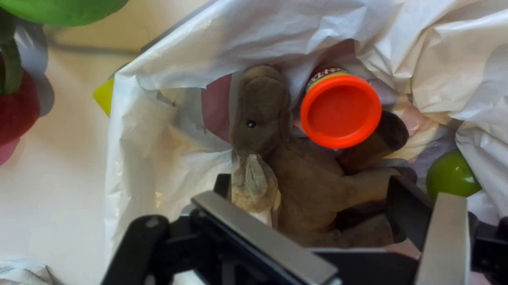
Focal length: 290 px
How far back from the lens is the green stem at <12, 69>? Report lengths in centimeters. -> 20.3 cm
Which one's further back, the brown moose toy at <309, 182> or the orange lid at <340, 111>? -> the brown moose toy
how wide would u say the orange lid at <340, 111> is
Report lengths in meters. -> 0.052 m
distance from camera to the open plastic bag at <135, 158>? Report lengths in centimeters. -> 18.8 cm
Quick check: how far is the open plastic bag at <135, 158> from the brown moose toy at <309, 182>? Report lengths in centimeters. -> 12.7 cm
